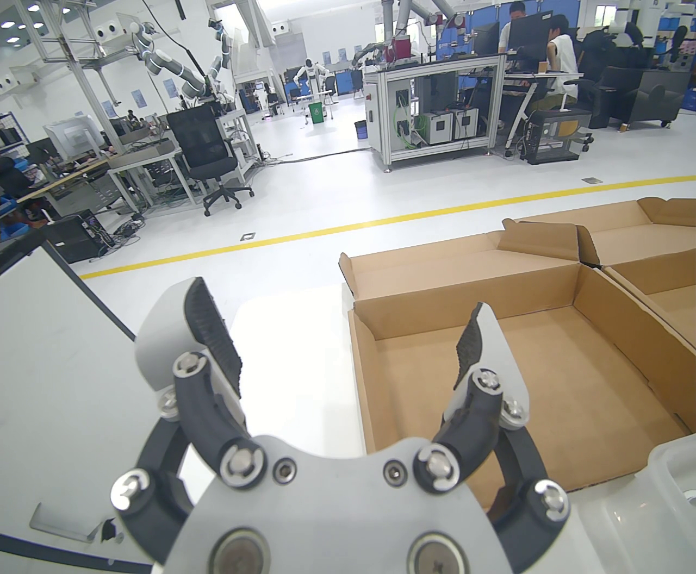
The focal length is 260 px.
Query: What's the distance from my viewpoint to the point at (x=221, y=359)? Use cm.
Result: Its depth is about 9.5 centimeters.
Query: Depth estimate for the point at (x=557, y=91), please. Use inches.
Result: 92.3 inches or so.
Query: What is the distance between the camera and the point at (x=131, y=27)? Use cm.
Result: It's about 239.8 centimeters away.
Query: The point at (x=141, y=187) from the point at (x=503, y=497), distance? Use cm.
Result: My estimate is 435.6 centimeters.
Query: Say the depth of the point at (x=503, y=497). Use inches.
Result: It's roughly 2.7 inches from the lens.
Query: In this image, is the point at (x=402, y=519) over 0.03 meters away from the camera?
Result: yes
